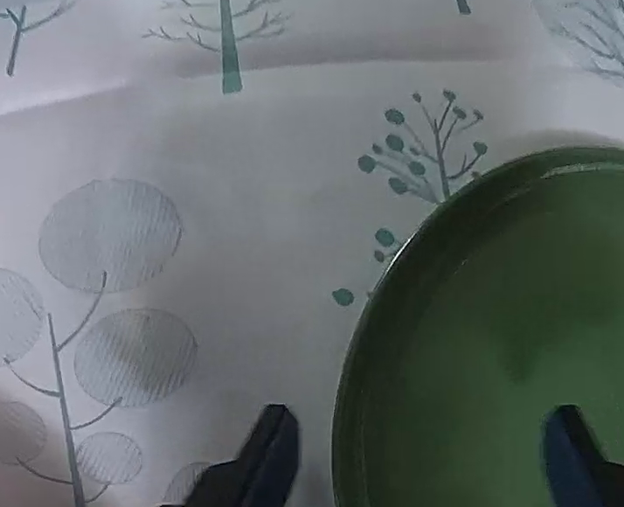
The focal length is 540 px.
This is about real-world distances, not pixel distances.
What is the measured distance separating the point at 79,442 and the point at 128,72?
110mm

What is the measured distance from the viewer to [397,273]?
0.130 meters

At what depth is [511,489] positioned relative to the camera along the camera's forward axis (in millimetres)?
136

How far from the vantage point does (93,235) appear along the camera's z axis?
0.147 metres

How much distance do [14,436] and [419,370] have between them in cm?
11.9

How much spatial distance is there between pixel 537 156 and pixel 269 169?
77 millimetres

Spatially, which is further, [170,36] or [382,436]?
[170,36]

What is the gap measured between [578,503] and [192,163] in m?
0.131

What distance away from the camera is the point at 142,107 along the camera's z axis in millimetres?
155

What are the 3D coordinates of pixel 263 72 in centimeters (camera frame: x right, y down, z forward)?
(-1.6, -5.6, 16.0)

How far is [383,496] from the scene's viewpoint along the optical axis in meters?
0.125

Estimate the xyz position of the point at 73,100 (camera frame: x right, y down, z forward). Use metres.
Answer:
(-0.077, -0.048, 0.154)

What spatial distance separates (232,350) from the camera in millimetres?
144

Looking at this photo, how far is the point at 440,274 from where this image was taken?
13.6 cm

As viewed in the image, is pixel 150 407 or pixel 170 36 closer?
pixel 150 407

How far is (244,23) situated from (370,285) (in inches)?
3.67

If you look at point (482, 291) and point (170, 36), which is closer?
point (482, 291)

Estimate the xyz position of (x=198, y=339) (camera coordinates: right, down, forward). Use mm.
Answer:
(-31, 23, 144)

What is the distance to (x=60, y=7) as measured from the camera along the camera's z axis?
0.160 m

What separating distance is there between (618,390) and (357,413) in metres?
0.086

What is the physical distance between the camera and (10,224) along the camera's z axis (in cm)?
14.5
